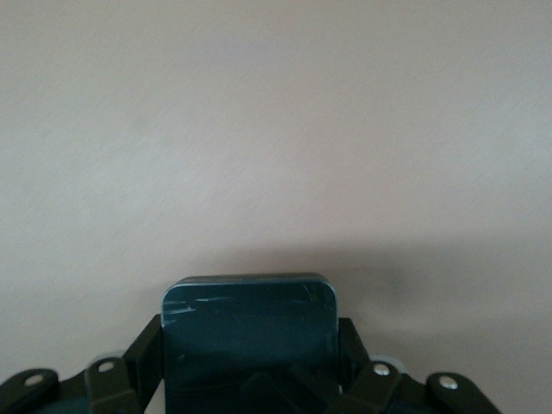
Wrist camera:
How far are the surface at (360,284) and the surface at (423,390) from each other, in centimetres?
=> About 6.5 cm.
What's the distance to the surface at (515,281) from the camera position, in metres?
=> About 0.166 m.
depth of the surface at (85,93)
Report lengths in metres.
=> About 0.171 m from the camera.
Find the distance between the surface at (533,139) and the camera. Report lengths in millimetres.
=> The camera is 170 mm from the surface at (533,139).
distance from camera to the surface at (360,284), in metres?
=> The depth is 0.166 m.
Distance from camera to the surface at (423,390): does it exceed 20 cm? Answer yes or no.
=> no
